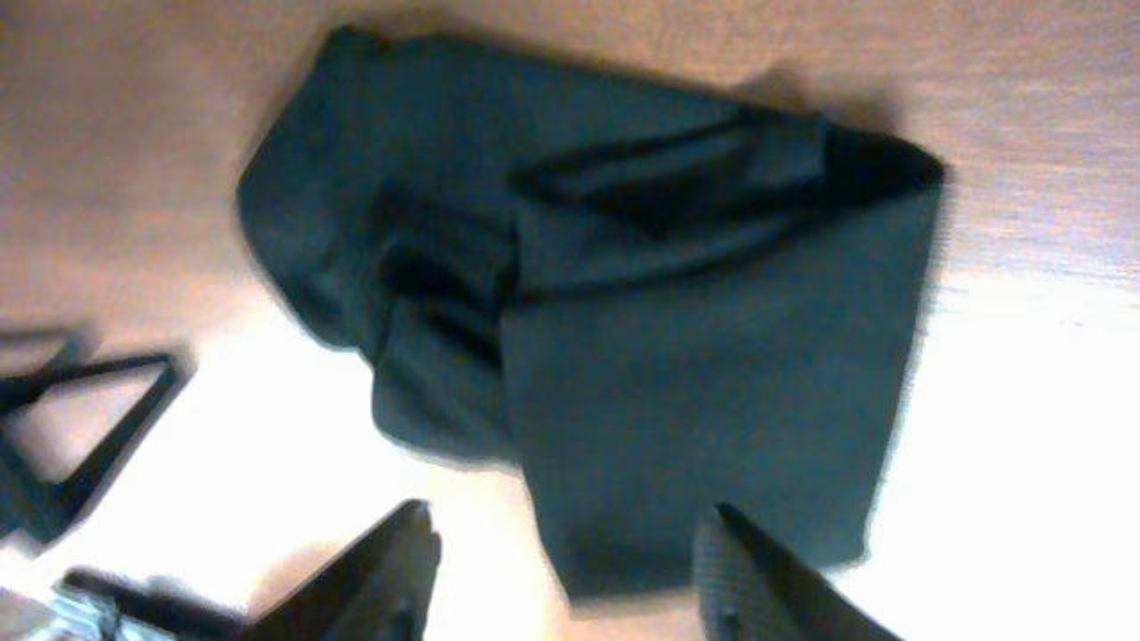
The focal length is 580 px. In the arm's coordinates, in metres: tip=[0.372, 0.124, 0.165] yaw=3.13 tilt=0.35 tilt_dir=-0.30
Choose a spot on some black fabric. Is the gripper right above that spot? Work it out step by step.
Black fabric: pixel (608, 255)
Where the gripper would land: (687, 296)
Gap right in the image: about -0.033 m
Gap up in the image: about 0.012 m
Image right, in the arm's axes = (cos(yaw), sin(yaw)) = (cos(3.13), sin(3.13)) = (-1.000, 0.012)
Image up, in the arm's axes = (-sin(yaw), cos(yaw)) = (-0.012, -1.000)
Move = gap right * image right + gap up * image up = -0.033 * (-1.000, 0.012) + 0.012 * (-0.012, -1.000) = (0.033, -0.012) m
New position = tip + move = (0.372, 0.124) + (0.033, -0.012) = (0.405, 0.112) m
Distance to move = sqrt(0.033^2 + (-0.012)^2) = 0.035 m
Lined up (within 0.02 m)? 0.035 >= 0.02, so no
